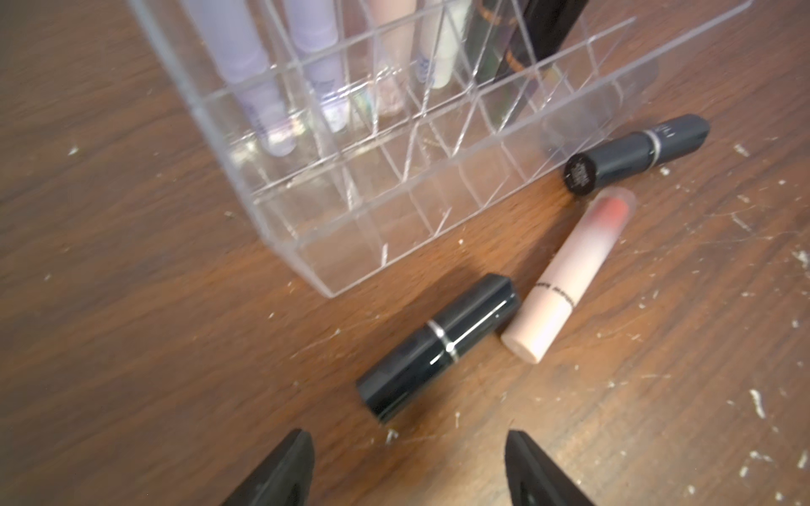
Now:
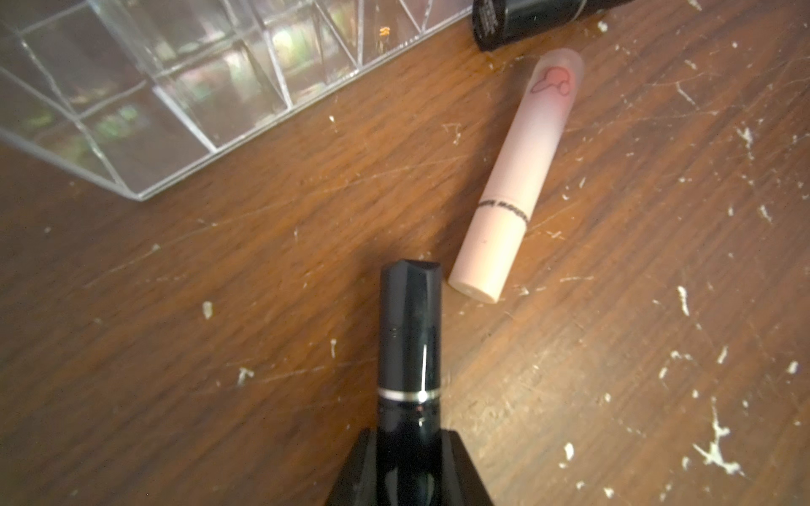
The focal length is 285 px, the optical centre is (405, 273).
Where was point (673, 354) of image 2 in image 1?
[753, 454]
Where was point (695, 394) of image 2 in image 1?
[778, 496]
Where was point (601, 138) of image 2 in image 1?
[669, 257]
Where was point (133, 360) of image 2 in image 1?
[317, 415]
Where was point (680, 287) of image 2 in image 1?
[753, 391]
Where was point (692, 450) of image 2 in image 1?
out of view
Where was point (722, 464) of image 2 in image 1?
out of view
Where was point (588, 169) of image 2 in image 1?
[660, 283]
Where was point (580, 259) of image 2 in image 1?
[658, 360]
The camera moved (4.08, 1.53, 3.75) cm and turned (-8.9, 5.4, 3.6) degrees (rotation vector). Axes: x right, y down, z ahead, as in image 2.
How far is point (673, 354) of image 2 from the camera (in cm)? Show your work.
Match in image 1: (753, 454)
Lens distortion: small, but non-square pixels can throw off triangulation
Depth ≈ 13.0 cm
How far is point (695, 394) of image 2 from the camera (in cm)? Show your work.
Match in image 1: (778, 496)
Lens distortion: small, but non-square pixels can throw off triangulation
Depth ≈ 13.1 cm
